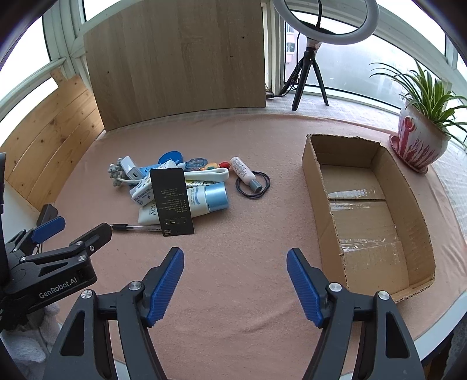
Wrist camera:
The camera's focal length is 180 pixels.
Prompt: The blue cap at (216, 194) — how wide is it in reality?
Response: That'd be about 0.029 metres.

Prompt: Need depth of the cardboard box from the camera.
Response: Depth: 0.201 metres.

Prompt: From this vantage point, how far off is the blue cap at (216, 194)?
Response: Around 0.245 metres.

